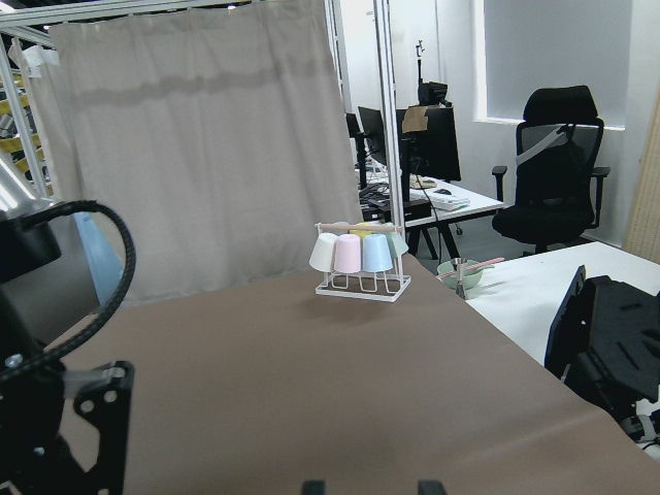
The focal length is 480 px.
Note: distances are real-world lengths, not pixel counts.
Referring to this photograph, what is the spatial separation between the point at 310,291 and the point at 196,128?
871 millimetres

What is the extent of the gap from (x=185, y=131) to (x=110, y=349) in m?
0.942

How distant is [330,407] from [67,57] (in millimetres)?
1540

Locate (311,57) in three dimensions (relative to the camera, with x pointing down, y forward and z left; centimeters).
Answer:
(-71.6, 180.7, 7.3)

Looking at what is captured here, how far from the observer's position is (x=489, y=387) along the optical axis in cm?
82.8

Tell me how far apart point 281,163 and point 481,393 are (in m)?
1.301

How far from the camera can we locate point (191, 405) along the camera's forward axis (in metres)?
0.891

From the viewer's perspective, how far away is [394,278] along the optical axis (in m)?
1.284

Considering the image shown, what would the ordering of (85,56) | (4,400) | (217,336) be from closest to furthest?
(4,400) < (217,336) < (85,56)

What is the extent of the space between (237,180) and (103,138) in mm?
502

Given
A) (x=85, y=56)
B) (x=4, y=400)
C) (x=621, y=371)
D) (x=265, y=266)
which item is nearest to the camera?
(x=4, y=400)

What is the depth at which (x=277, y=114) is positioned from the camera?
1.840 metres

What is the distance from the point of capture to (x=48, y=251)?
281 millimetres

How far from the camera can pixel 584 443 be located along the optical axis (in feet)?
2.237

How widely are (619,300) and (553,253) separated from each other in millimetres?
709

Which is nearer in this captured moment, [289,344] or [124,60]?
[289,344]

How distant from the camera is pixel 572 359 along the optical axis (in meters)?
0.846

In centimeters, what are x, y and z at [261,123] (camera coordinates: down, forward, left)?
(-47.3, 183.4, 26.9)

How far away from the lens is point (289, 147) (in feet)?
6.186

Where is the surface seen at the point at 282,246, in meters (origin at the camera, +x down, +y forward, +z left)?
(0.004, 1.996, 0.206)

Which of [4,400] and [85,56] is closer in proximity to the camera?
[4,400]

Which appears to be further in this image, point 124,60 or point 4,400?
point 124,60

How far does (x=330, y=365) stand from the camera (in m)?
0.956
